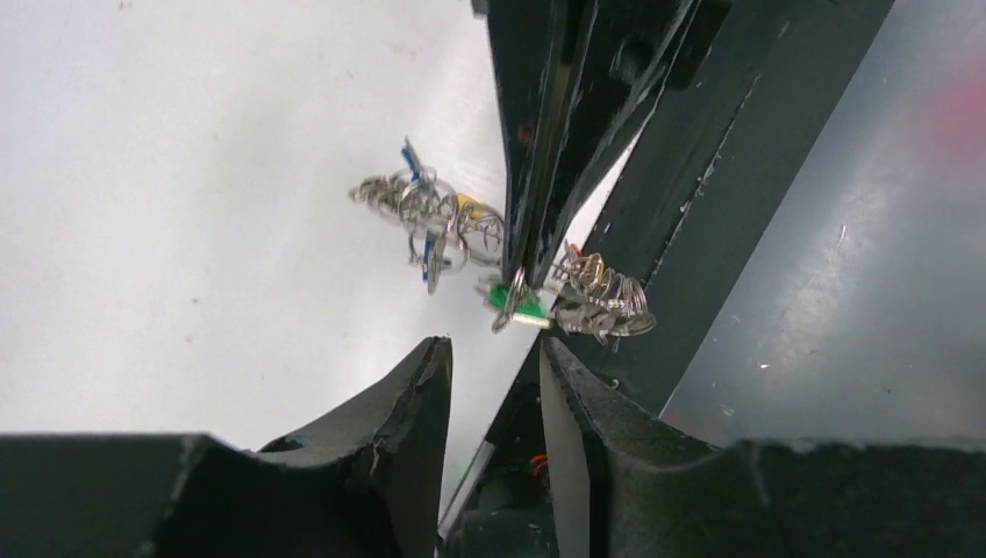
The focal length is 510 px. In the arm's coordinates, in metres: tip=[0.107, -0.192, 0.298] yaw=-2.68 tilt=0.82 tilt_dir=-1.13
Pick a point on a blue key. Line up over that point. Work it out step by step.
Blue key: at (408, 159)
Going straight down, the gripper lands at: (492, 286)
Error right in the picture ≈ -0.067 m
Error up in the picture ≈ 0.101 m
Picture right, in the arm's axes = (cos(yaw), sin(yaw)) = (cos(-2.68), sin(-2.68)) = (-0.895, -0.445)
Picture up, in the arm's axes = (-sin(yaw), cos(yaw)) = (0.445, -0.895)
Move = error right * picture right + error up * picture up = -0.067 * (-0.895, -0.445) + 0.101 * (0.445, -0.895) = (0.105, -0.061) m
Goal = tip + move = (0.107, -0.192) + (0.105, -0.061) = (0.212, -0.253) m
Length of the move = sqrt(0.105^2 + (-0.061)^2) = 0.121 m
Already lined up (within 0.02 m)? 0.121 >= 0.02, so no
